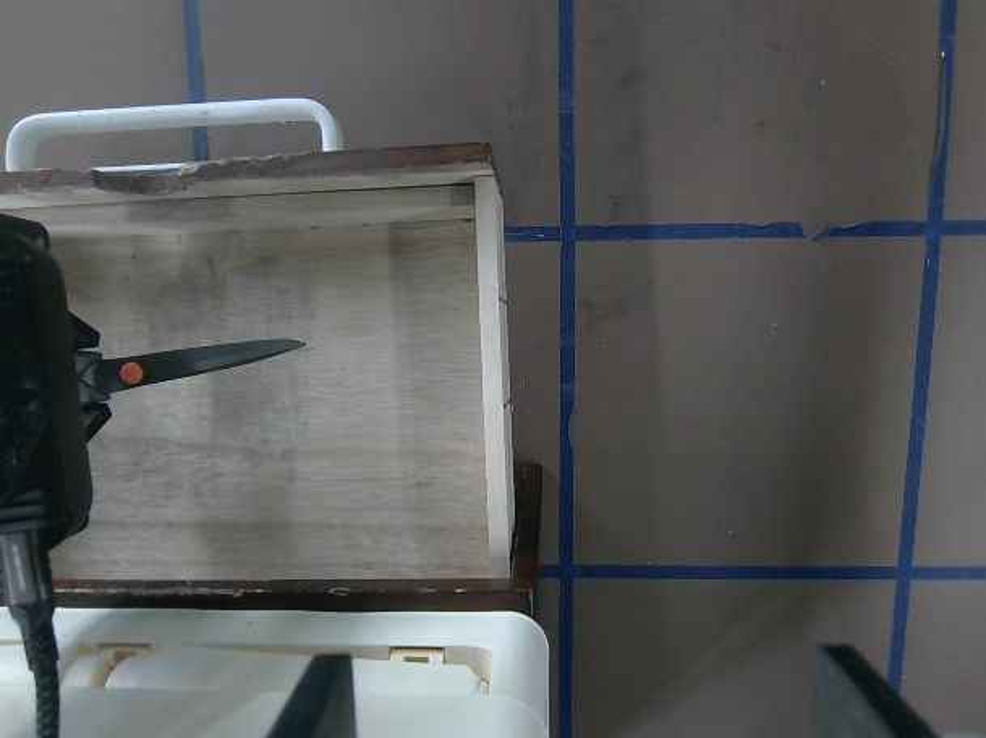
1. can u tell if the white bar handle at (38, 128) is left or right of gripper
left
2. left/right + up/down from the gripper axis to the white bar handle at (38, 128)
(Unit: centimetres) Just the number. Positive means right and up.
-25.1, 16.4
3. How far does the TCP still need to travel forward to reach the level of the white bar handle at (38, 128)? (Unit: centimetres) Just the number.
22.2
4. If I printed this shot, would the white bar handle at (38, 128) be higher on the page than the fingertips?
yes
